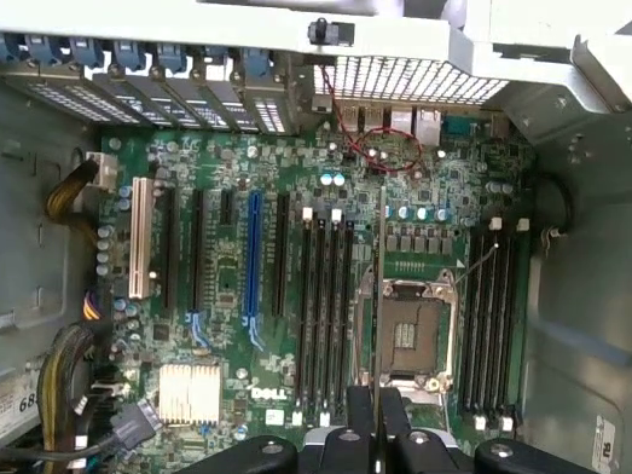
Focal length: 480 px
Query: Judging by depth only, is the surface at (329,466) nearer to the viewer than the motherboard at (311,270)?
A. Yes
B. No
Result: A
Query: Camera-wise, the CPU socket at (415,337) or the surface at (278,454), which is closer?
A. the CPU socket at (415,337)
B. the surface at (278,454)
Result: B
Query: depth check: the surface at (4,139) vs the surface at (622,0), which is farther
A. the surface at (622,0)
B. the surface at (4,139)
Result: A
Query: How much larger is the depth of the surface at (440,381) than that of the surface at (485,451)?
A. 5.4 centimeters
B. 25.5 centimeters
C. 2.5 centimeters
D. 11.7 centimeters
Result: B
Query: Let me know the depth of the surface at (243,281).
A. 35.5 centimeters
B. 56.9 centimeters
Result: A
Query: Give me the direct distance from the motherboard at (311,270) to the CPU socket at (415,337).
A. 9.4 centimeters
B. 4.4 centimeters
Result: A
